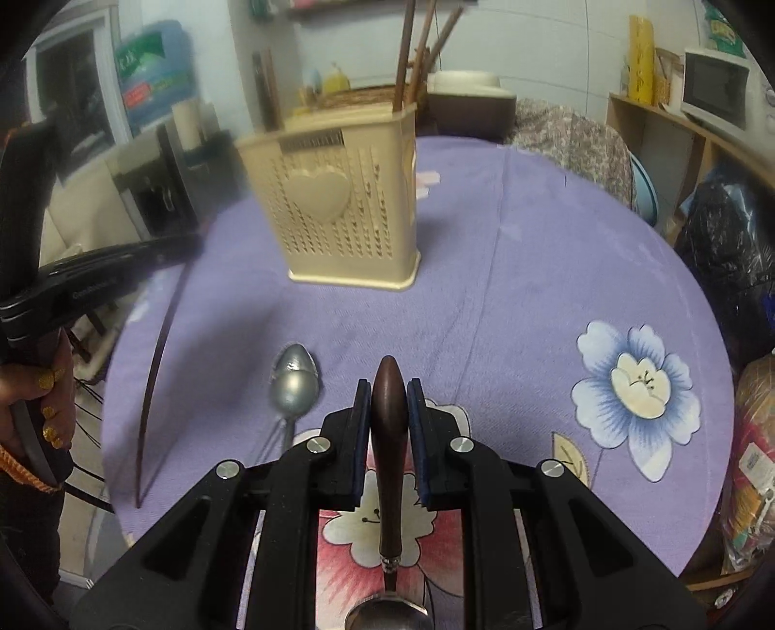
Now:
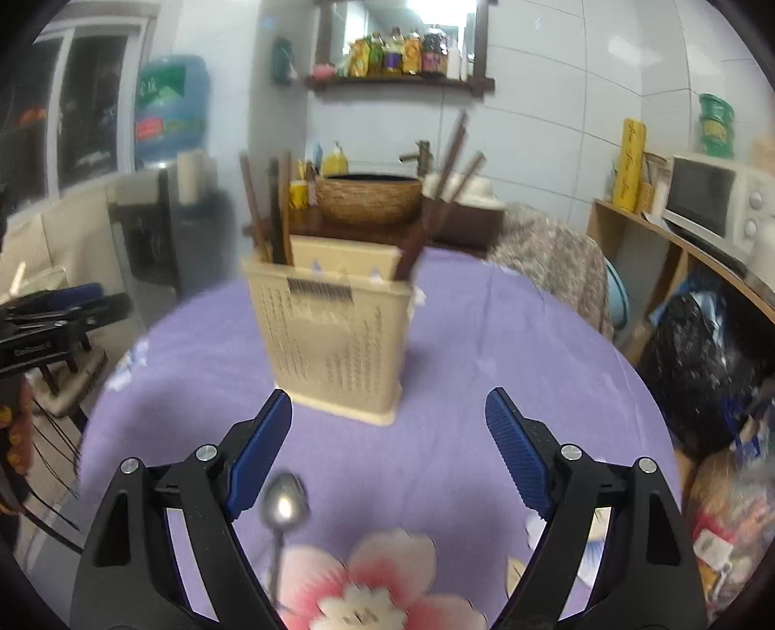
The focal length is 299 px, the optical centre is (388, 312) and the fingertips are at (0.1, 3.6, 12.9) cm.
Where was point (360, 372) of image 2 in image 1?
[367, 230]
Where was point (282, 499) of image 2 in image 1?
[291, 375]
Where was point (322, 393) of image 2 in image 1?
[334, 265]
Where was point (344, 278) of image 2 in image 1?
[333, 122]
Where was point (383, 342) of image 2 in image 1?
[384, 186]
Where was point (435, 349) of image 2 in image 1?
[454, 218]
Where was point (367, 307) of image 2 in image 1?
[360, 145]
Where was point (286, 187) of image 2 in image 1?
[274, 83]
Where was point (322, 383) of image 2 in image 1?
[332, 253]
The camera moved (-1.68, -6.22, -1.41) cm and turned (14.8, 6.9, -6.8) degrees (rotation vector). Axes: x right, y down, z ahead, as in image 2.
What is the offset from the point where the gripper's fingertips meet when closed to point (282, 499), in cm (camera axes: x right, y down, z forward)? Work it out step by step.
Same point in image 1: (291, 375)
Lens distortion: too large to triangulate
Estimated depth ≈ 19.0 cm
Right of the camera ≈ -8.3 cm
Down from the camera ≈ 14.6 cm
From the fingertips = (right, down, depth) − fingertips = (-8.3, 14.6, 19.0) − (0.1, 3.6, 12.9) = (-8.4, 11.0, 6.1) cm
Is that point where the fingertips would close? no
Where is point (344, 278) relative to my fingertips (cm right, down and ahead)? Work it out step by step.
Same point in image 1: (333, 122)
Lens distortion: too large to triangulate
Estimated depth ≈ 20.5 cm
Right of the camera = (x − centre x) × depth / focal length = (344 − 388) × 20.5 / 299 = -3.0 cm
Down from the camera = (y − centre y) × depth / focal length = (278 − 312) × 20.5 / 299 = -2.3 cm
From the fingertips = (right, down, depth) − fingertips = (-3.0, -2.3, 20.5) − (0.1, 3.6, 12.9) = (-3.1, -5.9, 7.6) cm
Is that point where the fingertips would close? no
